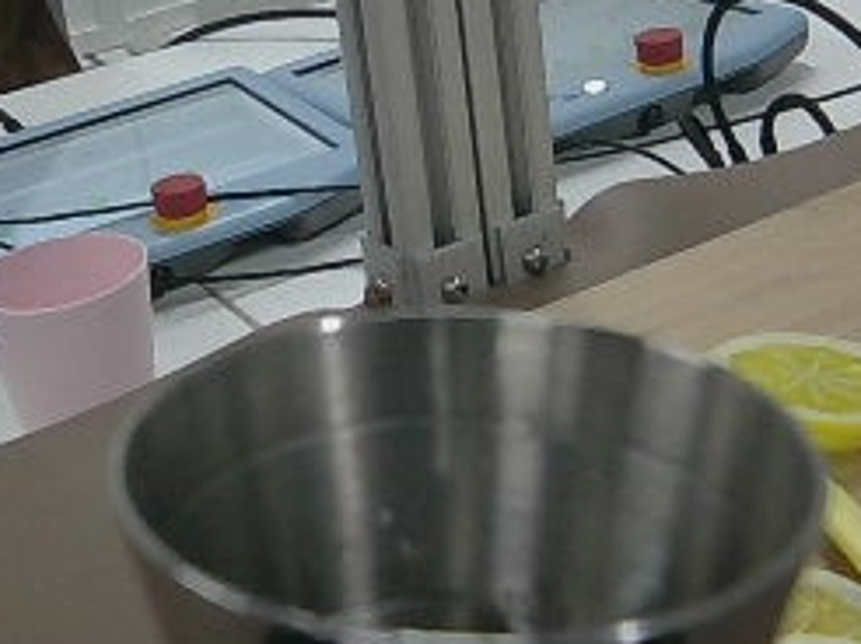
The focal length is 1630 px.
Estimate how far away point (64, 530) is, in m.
0.461
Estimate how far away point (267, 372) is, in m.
0.191
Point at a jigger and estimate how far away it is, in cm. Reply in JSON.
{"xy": [474, 558], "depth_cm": 18.7}
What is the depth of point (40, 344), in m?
0.662
